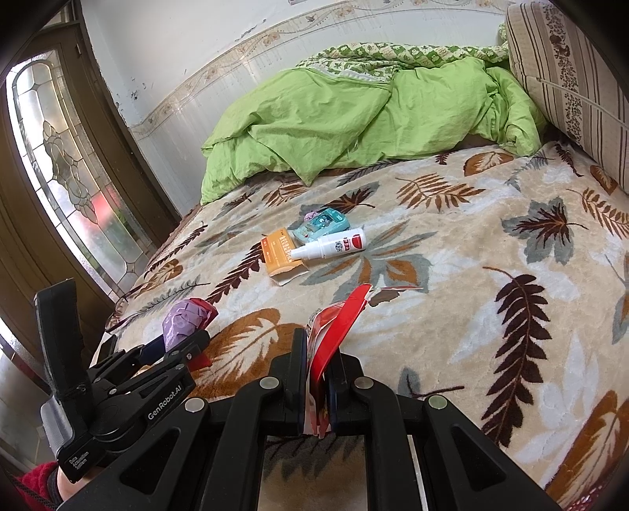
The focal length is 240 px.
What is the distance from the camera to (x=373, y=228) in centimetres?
33.7

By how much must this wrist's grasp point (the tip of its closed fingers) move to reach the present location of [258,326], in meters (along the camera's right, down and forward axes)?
(-0.062, 0.027, 0.145)

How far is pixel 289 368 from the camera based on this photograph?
0.269 feet

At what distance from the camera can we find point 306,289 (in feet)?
0.97

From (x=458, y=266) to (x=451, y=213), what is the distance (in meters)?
0.11

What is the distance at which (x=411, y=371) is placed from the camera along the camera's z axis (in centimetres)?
16.8

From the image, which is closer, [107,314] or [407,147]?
[407,147]

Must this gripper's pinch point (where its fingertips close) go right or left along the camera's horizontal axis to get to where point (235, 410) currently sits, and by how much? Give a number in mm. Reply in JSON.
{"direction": "left", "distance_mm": 22}

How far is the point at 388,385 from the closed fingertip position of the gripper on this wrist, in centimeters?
8.9

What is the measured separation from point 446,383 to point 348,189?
406 millimetres

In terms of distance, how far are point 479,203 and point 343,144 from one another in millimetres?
353

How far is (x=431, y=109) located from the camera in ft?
1.41

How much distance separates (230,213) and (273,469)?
0.59 m

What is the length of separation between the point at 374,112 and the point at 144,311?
27.31 inches

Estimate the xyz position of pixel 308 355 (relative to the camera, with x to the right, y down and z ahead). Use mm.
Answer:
(-1, 33, 92)

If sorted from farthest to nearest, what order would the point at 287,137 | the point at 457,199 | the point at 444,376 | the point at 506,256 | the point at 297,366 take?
the point at 287,137
the point at 457,199
the point at 506,256
the point at 444,376
the point at 297,366

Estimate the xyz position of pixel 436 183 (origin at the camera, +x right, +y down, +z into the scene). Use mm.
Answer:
(226, -157, 369)

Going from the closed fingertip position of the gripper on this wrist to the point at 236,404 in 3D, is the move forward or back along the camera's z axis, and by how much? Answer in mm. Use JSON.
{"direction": "back", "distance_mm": 68}

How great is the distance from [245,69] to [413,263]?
970 millimetres

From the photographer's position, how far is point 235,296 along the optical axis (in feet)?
1.10

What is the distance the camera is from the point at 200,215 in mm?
725

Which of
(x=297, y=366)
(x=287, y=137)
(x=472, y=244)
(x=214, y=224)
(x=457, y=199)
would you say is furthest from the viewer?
(x=214, y=224)

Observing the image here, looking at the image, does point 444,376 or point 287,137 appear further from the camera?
point 287,137

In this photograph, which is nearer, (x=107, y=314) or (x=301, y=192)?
(x=301, y=192)

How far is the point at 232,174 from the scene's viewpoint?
26.00 inches

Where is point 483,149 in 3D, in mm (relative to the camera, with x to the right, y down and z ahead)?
(424, -297, 422)

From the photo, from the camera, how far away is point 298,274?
0.32 meters
